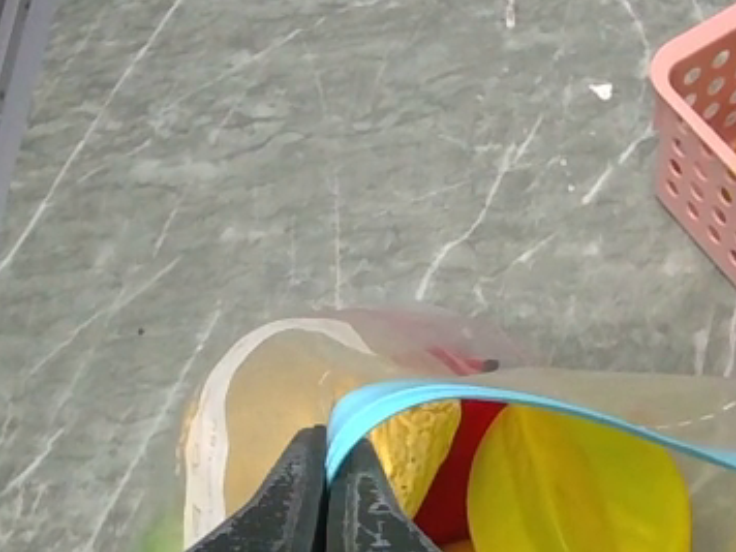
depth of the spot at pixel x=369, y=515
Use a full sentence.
The camera sees the spot at pixel x=369, y=515 at a depth of 10.1 cm.
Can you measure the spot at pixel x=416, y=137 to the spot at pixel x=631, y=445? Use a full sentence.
From the spot at pixel x=416, y=137 to the spot at pixel x=631, y=445 it is 25.4 cm.
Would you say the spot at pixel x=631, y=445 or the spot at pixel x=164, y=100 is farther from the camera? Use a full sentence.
Of the spot at pixel x=631, y=445 and the spot at pixel x=164, y=100, the camera is farther from the spot at pixel x=164, y=100.
